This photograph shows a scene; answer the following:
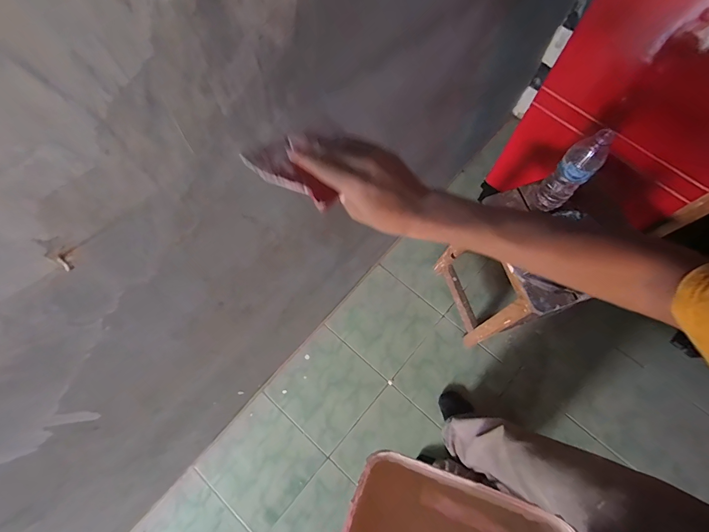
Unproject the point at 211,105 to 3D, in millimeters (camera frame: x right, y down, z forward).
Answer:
(-130, -145, 330)

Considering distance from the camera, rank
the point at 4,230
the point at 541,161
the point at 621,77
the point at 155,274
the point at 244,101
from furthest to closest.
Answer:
1. the point at 541,161
2. the point at 621,77
3. the point at 155,274
4. the point at 244,101
5. the point at 4,230

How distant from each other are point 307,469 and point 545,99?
3.977ft

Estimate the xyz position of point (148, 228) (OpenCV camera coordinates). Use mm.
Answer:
(-208, -38, 367)

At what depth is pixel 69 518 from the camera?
712mm

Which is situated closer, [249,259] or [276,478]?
[249,259]

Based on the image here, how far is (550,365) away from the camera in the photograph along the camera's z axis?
1.199 m

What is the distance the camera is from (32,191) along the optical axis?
25.6 centimetres

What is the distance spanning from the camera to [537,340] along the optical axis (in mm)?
1221

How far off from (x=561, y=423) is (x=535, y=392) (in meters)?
0.114

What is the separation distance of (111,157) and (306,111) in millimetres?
221

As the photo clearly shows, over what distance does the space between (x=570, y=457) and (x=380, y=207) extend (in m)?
0.546

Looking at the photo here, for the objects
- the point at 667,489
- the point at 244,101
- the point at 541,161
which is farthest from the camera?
the point at 541,161

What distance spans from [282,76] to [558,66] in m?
0.729

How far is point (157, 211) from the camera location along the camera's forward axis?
1.179ft

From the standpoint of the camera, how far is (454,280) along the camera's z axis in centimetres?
117.3

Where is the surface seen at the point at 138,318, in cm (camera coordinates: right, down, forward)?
(-26.7, 6.5, 44.9)

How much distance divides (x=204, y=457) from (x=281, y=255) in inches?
33.65

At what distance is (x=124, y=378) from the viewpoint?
0.510m

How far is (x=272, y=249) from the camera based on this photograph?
1.991 ft

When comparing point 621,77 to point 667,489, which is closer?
point 667,489

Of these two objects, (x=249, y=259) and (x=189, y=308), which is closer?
(x=189, y=308)

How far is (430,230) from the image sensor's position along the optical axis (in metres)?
0.391
